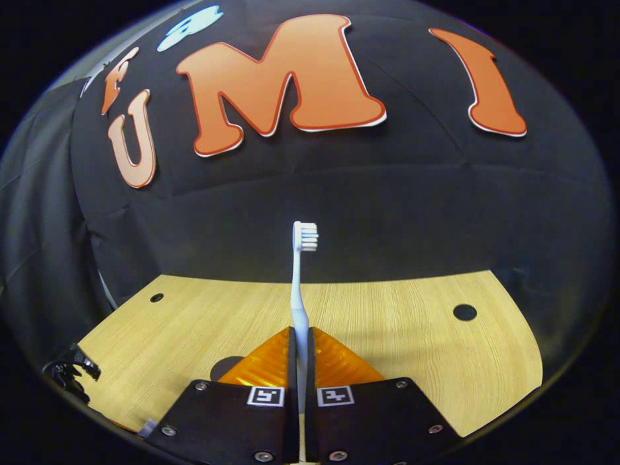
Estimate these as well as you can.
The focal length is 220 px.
How far apart, point to point, are point (196,269) and point (263,102)?
A. 12.3 centimeters B. 25.8 centimeters C. 54.0 centimeters D. 5.9 centimeters
C
How far apart, point to point, are point (429,208) and point (377,324)?
A. 13.7 centimeters B. 25.1 centimeters C. 46.1 centimeters D. 7.5 centimeters
B
How far apart, point to point, are point (437,333) and point (356,214)?
A. 14.7 centimeters B. 7.7 centimeters C. 28.1 centimeters
C
Which is farther away in this picture, point (196,269) or point (377,324)?
A. point (377,324) B. point (196,269)
B
whether point (222,183) is farther from the viewer than point (437,333)
A. No B. Yes
B
Let me know the depth of point (263,102).
A. 28.9 centimeters B. 54.6 centimeters
A
Checking: how far is point (356,214) from my camera right now?
A. 63.0 centimeters B. 37.1 centimeters
B
How far away does point (429,208) sit from the point where this was shot?
A. 33.1 centimeters B. 17.0 centimeters C. 8.7 centimeters D. 4.5 centimeters
A
